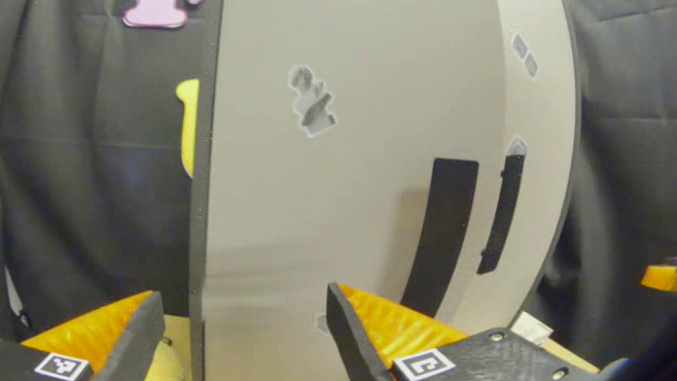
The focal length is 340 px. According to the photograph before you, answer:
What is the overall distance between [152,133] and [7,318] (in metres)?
0.764

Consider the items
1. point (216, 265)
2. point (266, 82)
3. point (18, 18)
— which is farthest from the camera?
point (18, 18)

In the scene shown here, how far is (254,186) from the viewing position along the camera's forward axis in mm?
307

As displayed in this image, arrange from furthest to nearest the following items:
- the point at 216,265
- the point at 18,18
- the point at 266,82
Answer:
the point at 18,18 > the point at 216,265 > the point at 266,82

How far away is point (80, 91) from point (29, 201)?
1.196 feet

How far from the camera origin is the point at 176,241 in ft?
2.509

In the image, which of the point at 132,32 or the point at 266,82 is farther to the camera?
the point at 132,32

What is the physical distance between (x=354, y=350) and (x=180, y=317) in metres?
0.906

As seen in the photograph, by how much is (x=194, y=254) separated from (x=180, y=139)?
0.514 meters

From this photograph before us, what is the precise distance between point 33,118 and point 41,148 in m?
0.093

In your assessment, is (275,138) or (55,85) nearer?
(275,138)

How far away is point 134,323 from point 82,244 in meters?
0.805

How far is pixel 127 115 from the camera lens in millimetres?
668

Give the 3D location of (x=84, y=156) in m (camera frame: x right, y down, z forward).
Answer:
(-0.613, -0.072, 0.627)

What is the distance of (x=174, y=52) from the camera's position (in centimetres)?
69.9

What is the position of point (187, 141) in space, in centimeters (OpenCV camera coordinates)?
(-36.8, -13.1, 73.6)

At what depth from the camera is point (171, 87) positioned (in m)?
0.709

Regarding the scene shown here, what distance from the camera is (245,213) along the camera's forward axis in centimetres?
31.6

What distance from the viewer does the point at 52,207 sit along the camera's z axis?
597mm

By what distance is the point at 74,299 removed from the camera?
669mm

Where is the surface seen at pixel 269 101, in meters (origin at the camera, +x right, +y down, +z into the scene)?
(-0.062, -0.092, 0.285)

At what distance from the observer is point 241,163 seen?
1.000ft

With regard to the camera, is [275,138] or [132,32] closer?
[275,138]
